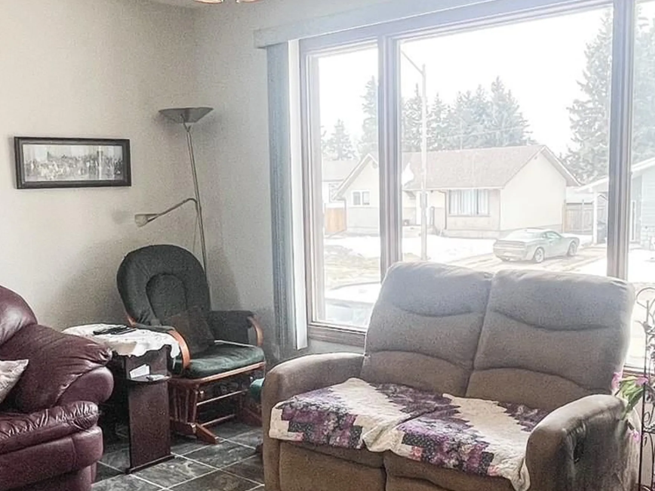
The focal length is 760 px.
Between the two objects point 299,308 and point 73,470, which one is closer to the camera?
point 73,470

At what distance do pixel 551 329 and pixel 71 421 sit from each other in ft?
7.00

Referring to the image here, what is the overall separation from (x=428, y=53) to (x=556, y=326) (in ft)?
5.81

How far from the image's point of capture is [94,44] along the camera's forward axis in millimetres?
4704

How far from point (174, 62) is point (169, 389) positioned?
222 cm

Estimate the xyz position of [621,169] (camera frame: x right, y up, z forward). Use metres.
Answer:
(1.33, 0.34, 3.48)

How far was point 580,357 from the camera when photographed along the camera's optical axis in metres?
3.07

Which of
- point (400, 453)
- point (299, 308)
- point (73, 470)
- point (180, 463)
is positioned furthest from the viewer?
point (299, 308)

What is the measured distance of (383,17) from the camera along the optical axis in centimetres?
413

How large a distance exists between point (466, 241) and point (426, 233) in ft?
0.88

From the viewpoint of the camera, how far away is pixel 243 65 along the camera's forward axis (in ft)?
16.2

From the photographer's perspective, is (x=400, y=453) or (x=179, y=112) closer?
(x=400, y=453)

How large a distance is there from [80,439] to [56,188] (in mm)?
1769

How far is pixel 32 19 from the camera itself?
440 centimetres

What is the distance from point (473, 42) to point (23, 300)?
2.77 m

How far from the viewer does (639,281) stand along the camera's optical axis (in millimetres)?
3455

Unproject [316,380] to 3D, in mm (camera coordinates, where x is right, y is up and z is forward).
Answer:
(-53, -628, 3454)

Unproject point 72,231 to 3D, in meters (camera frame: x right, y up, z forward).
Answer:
(-1.56, 0.08, 4.63)

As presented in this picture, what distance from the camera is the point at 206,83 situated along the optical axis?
5.16m

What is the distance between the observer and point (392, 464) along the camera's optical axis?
287 centimetres

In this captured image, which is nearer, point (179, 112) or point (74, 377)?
point (74, 377)

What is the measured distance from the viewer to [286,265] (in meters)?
4.65

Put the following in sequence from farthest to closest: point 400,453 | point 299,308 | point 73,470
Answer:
point 299,308, point 73,470, point 400,453
